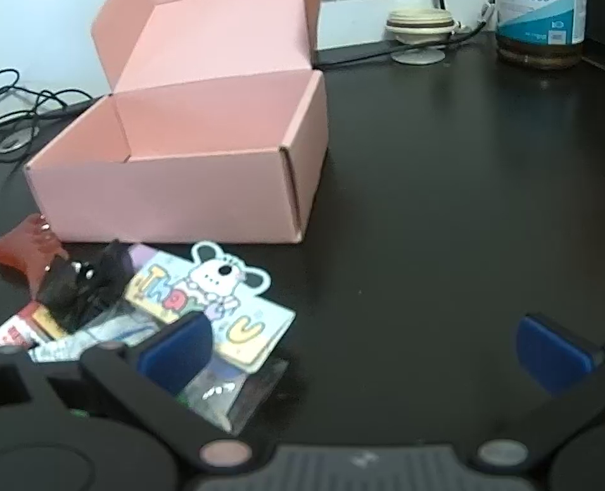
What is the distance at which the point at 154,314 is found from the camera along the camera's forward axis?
0.623 ft

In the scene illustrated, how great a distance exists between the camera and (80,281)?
0.689ft

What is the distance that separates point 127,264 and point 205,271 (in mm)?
41

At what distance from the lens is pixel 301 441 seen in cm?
16.6

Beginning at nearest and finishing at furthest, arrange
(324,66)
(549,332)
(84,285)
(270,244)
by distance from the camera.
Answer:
(549,332) < (84,285) < (270,244) < (324,66)

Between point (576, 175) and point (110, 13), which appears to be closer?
point (576, 175)

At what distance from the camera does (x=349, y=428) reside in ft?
0.548

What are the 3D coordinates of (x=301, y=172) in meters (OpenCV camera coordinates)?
(-0.001, -0.039, 0.251)

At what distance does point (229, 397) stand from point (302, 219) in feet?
0.381

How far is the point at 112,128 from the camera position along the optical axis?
342mm

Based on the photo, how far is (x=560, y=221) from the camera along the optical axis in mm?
234

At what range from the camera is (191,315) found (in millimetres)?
123

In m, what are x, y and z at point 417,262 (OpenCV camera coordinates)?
(0.058, 0.009, 0.231)

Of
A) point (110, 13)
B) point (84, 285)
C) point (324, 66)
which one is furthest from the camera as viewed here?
point (324, 66)

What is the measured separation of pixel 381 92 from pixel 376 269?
9.26 inches

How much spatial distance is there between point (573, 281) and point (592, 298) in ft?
0.048

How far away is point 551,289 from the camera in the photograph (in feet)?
0.653

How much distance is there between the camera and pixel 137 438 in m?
0.061

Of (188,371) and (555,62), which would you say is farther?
(555,62)

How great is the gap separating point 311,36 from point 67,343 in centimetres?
25.5

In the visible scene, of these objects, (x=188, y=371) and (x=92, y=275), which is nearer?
(x=188, y=371)

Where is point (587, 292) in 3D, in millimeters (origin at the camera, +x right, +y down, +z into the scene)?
(134, 25, 192)

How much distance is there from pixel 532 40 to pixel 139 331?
429mm
